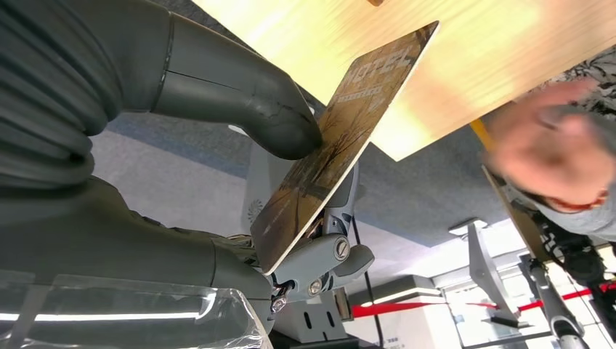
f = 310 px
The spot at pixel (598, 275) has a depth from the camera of 1.30 m.
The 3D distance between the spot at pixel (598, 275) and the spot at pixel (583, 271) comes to 0.05 m.
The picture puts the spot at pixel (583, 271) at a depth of 1.32 m.
